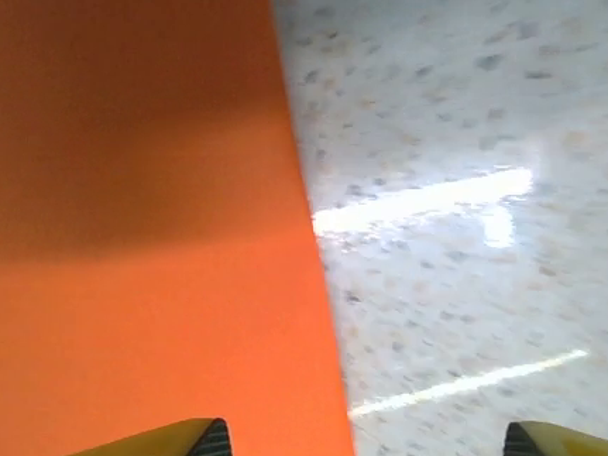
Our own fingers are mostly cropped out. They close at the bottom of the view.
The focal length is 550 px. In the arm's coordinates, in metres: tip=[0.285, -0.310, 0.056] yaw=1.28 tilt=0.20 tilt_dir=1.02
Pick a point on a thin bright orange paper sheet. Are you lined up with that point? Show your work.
Thin bright orange paper sheet: at (114, 274)
Going straight down, the gripper lands at: (326, 280)
Error right in the picture ≈ -0.049 m
Error up in the picture ≈ 0.008 m
Picture right, in the arm's axes = (cos(yaw), sin(yaw)) = (cos(1.28), sin(1.28)) = (0.287, 0.958)
Picture up, in the arm's axes = (-sin(yaw), cos(yaw)) = (-0.958, 0.287)
Move = error right × picture right + error up × picture up = -0.049 × (0.287, 0.958) + 0.008 × (-0.958, 0.287) = (-0.022, -0.045) m
Goal = tip + move = (0.285, -0.310) + (-0.022, -0.045) = (0.263, -0.355) m
Length of the move = √((-0.022)² + (-0.045)²) = 0.050 m
Lined up (within 0.02 m)? 0.050 ≥ 0.02, so no
